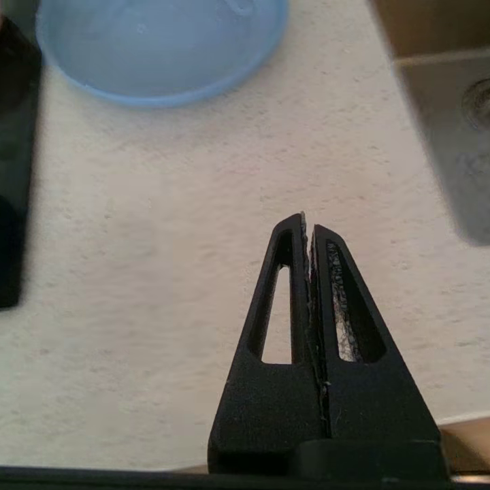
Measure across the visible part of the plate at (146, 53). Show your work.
Physical size ≈ 18.0 cm
Edges: (43, 53), (272, 53)
Size in pixels = 272 - 43 = 229 px
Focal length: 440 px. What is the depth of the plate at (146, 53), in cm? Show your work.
Distance from the camera = focal length * physical size / size in pixels = 440 * 18.0 / 229 = 34.6 cm
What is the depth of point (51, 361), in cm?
27.4
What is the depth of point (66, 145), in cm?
34.1
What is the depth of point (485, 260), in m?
0.294
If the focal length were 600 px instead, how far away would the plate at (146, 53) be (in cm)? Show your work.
Distance from the camera = focal length * physical size / size in pixels = 600 * 18.0 / 229 = 47.2 cm
